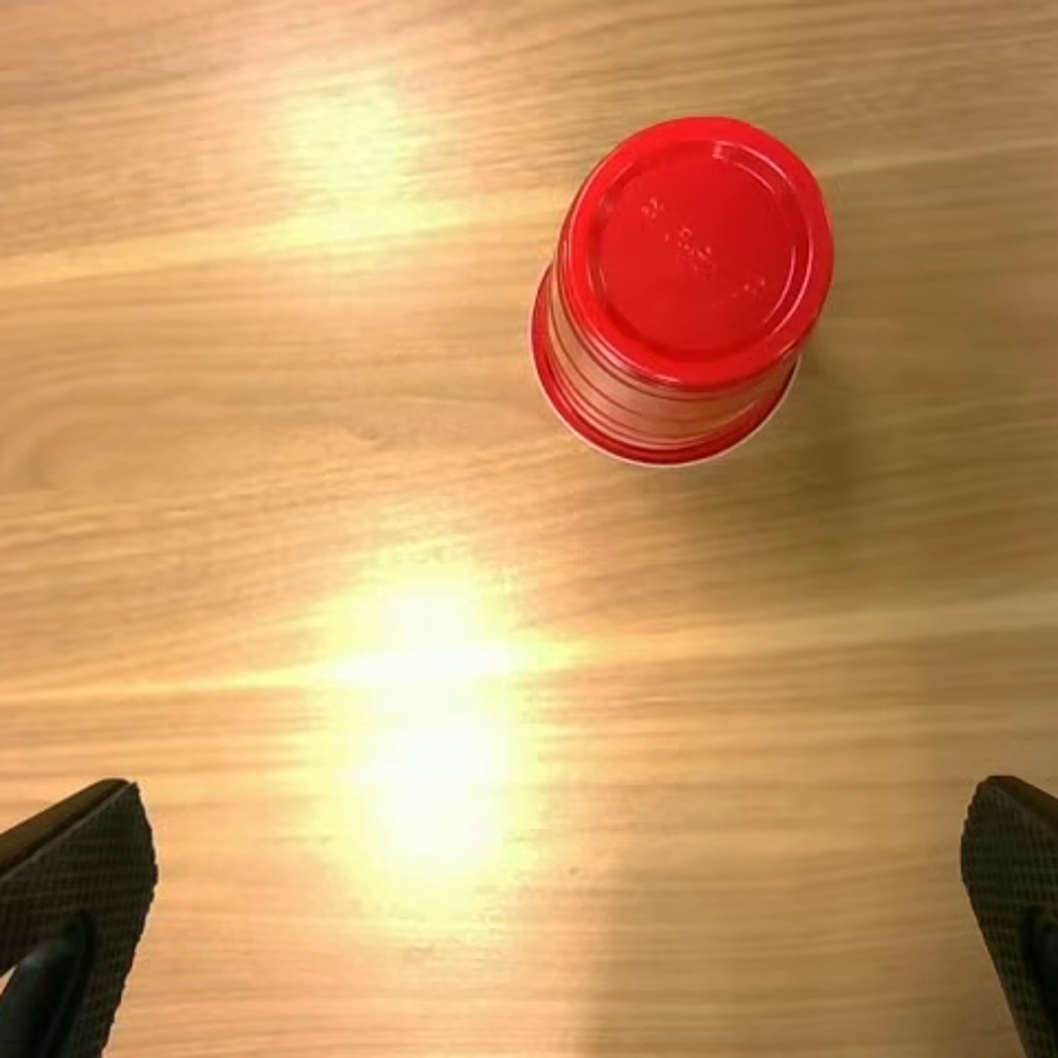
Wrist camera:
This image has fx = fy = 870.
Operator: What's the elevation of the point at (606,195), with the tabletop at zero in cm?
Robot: 10.9 cm
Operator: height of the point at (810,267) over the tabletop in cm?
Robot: 10.8 cm
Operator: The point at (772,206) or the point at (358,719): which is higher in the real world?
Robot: the point at (772,206)
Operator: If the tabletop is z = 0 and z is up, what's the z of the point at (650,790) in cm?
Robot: 0.0 cm
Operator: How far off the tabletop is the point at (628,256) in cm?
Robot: 10.9 cm
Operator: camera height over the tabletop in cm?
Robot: 31.2 cm
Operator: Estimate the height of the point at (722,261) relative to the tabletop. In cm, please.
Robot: 10.8 cm
